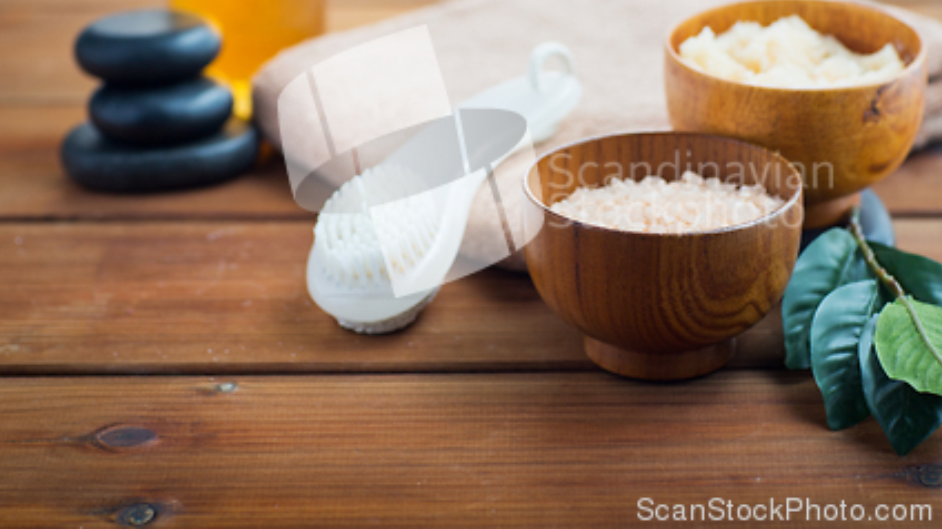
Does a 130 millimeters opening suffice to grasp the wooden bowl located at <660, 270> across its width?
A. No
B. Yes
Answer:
B
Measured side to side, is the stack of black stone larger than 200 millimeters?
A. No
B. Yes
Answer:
A
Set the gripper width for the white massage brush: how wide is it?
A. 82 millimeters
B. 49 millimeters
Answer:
B
